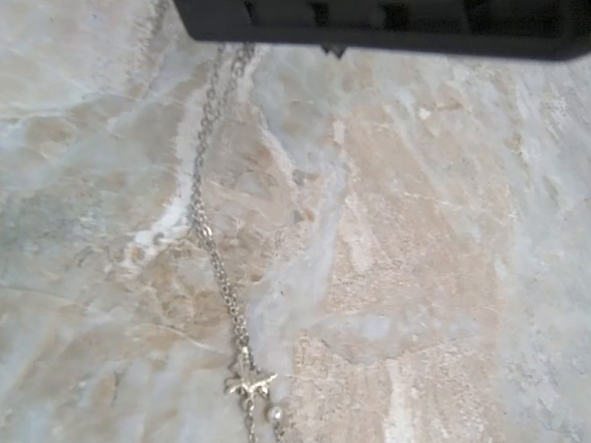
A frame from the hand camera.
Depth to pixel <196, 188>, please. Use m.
0.144
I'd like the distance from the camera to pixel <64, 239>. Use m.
0.119
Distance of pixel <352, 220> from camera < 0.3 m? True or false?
true
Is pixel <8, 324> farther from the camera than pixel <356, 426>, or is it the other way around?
pixel <356, 426>
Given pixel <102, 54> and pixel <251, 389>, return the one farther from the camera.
pixel <102, 54>
